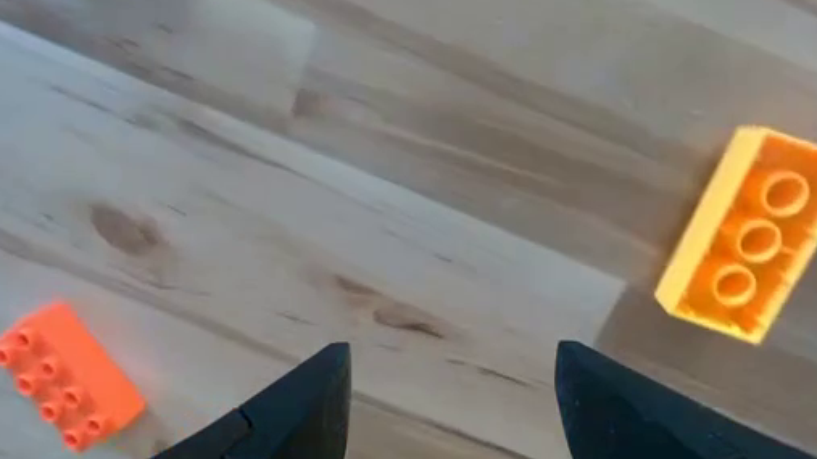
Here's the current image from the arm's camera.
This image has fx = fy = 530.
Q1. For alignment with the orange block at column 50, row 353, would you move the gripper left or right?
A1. left

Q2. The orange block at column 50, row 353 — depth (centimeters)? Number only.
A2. 23.1

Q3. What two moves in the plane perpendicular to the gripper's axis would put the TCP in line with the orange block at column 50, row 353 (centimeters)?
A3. left 17.1 and down 5.9

